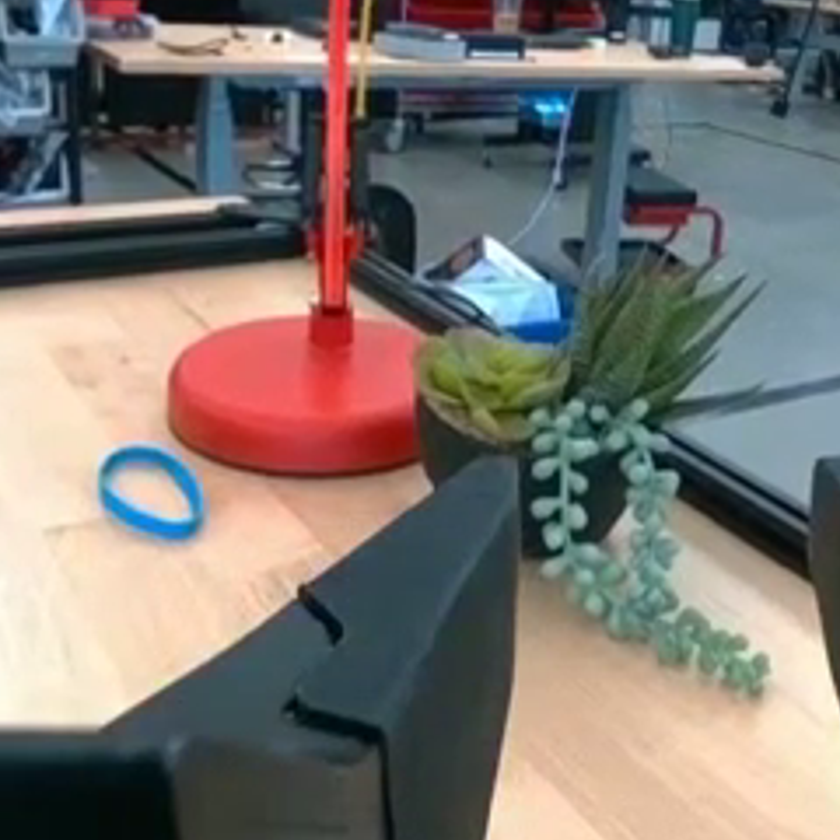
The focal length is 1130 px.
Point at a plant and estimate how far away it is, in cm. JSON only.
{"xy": [488, 376], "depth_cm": 44.5}
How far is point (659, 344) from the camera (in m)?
0.444
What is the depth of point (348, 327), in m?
0.582
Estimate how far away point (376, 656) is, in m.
0.066
